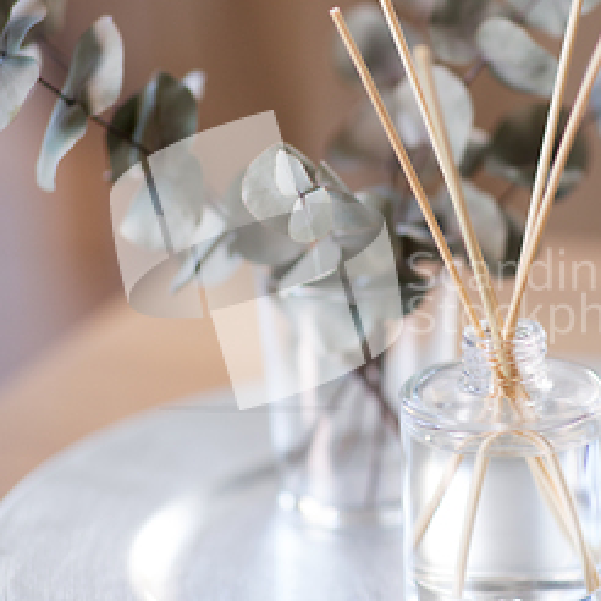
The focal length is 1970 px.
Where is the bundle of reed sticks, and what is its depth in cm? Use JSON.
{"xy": [477, 262], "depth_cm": 61.8}
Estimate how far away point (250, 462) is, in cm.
77.8
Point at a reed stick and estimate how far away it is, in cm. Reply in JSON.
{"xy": [443, 160], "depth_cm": 60.5}
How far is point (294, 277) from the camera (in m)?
0.695
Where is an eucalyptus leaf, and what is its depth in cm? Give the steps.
Location: (84, 94)
Endpoints: (40, 186), (113, 23)
Size in the image = sqrt((113 - 40)**2 + (186 - 23)**2) = 179 px
True size ~ 6.0 cm
Depth = focal length * true size / size in the image = 1970 * 6.0 / 179 = 66.0 cm
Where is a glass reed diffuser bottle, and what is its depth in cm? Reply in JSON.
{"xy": [502, 414], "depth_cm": 63.7}
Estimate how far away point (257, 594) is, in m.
0.670
